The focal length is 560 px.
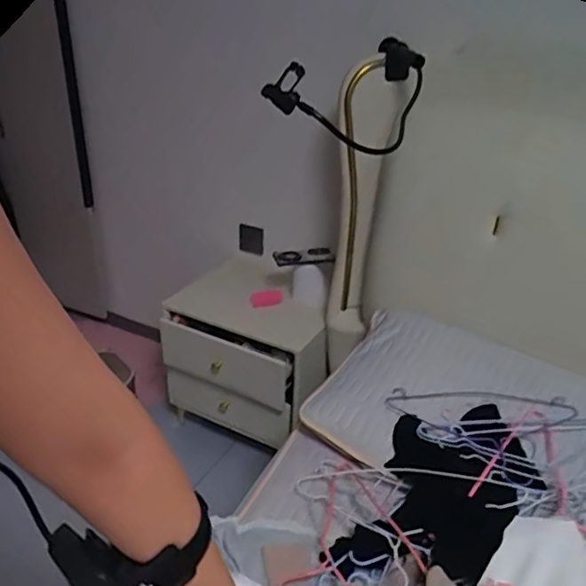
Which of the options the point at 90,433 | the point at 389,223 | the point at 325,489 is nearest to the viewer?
the point at 90,433

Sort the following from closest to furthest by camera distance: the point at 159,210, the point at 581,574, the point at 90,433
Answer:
the point at 90,433, the point at 581,574, the point at 159,210

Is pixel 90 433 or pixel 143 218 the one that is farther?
pixel 143 218

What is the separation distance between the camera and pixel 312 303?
151.0 centimetres

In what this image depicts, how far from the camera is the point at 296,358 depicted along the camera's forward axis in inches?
55.32

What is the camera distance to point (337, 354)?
1425mm

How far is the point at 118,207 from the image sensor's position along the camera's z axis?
170.9cm

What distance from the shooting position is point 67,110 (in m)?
1.691

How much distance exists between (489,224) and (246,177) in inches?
31.57

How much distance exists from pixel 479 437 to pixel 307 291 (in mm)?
645

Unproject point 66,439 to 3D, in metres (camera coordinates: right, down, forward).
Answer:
(-0.127, 0.083, 0.316)

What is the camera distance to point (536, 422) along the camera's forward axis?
3.508 ft

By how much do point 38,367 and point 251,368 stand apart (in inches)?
45.72

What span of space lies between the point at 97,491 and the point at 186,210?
130.6 cm

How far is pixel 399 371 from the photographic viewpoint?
113.7cm

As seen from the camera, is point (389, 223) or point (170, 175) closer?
point (389, 223)

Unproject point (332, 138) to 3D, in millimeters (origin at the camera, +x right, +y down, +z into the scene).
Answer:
(92, -359, 1312)

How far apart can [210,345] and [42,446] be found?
116.7 cm

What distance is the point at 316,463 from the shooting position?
1.107 meters

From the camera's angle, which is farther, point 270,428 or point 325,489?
point 270,428

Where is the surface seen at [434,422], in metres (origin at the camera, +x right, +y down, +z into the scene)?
(0.267, 0.244, 1.062)

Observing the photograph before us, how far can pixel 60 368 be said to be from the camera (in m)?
0.303

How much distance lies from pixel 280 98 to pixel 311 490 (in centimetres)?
67.3
